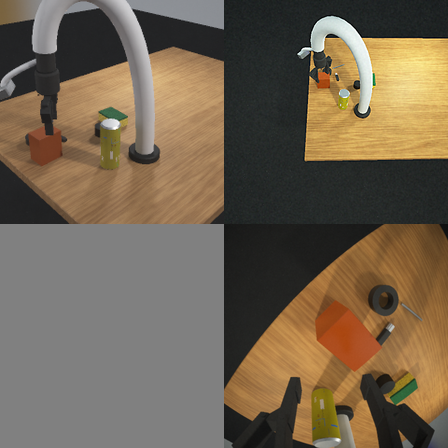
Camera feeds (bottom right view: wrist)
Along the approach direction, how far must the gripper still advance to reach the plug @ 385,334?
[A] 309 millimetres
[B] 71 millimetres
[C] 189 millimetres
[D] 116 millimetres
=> [D]
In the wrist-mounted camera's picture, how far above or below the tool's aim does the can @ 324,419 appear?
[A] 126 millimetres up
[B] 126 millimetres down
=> [B]
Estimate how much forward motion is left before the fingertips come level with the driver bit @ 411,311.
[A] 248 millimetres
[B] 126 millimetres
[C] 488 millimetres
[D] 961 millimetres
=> [B]
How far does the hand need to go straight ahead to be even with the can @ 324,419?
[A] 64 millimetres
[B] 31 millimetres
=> [B]
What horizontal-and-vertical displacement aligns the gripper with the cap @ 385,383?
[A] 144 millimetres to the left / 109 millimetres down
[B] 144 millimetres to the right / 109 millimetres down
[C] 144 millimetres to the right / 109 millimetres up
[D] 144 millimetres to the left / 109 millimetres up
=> [B]
